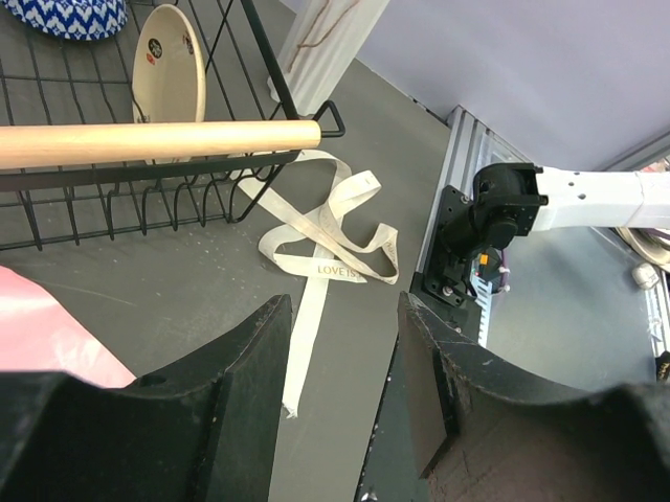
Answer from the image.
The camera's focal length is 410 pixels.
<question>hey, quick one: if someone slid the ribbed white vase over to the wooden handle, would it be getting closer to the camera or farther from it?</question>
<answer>Closer.</answer>
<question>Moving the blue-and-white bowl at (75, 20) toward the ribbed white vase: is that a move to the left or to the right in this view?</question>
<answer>Right.</answer>
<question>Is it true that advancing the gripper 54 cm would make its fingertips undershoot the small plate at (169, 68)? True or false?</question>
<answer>False.</answer>
